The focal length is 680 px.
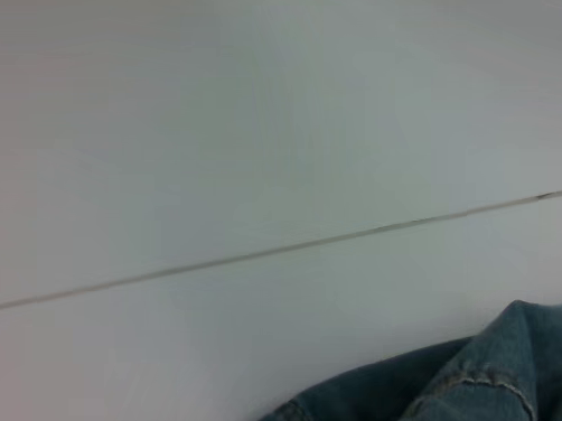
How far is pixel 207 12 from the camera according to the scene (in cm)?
63.6

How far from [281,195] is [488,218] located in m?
0.136

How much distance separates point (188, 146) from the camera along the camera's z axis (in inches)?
17.79

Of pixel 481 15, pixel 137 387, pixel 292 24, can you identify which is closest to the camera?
pixel 137 387

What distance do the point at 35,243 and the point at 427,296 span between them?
21.2 cm

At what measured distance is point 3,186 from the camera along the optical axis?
382mm

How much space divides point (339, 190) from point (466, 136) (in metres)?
0.146

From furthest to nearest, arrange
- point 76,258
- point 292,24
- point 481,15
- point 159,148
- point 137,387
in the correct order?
point 481,15 > point 292,24 > point 159,148 > point 76,258 > point 137,387

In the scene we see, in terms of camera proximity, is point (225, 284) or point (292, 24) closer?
point (225, 284)

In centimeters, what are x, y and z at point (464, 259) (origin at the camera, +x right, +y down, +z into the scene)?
(10.8, 2.9, 41.2)

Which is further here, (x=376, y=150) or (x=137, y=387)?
(x=376, y=150)

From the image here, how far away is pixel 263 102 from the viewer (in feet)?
1.703

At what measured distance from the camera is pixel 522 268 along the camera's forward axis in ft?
1.364

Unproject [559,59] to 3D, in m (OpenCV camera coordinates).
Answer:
(0.277, -0.151, 0.703)

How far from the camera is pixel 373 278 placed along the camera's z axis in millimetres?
382

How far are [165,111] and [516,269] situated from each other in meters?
0.254

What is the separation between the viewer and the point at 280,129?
492mm

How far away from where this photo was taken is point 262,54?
58.6 centimetres

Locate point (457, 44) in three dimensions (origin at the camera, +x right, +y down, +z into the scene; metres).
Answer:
(0.173, -0.164, 0.686)

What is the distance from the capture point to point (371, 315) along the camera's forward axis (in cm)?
35.8

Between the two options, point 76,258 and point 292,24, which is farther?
point 292,24

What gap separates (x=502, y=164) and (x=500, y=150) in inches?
0.77

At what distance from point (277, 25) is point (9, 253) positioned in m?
0.382
